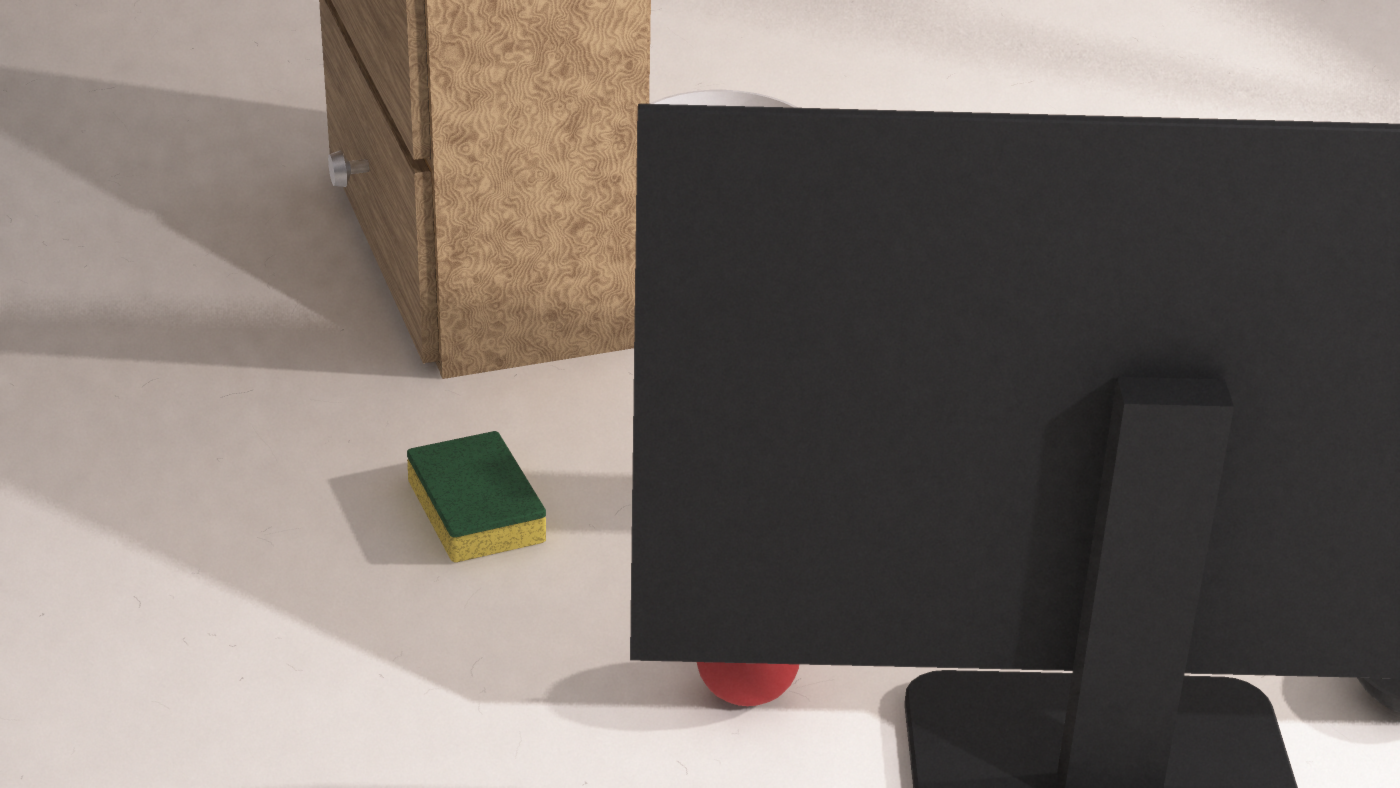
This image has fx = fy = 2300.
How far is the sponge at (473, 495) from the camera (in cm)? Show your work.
True size ≈ 7.0 cm
Endpoints: (423, 507), (529, 483)
Size in pixels = √((529 - 423)² + (507 - 483)²) = 109 px
Depth = focal length × true size / size in pixels = 2300 × 7.0 / 109 = 147.7 cm
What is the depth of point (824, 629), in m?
1.26
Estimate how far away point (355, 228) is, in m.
1.84
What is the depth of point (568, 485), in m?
1.55
